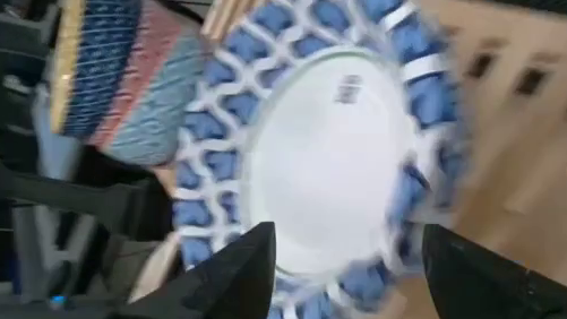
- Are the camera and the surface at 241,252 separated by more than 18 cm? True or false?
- false
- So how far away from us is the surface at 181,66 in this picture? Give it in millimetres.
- approximately 250 mm
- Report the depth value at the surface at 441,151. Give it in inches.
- approximately 5.4 in
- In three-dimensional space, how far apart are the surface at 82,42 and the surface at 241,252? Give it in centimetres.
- approximately 20.9 cm
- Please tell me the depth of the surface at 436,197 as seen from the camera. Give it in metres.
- approximately 0.137 m
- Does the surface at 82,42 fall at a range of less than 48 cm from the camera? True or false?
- true
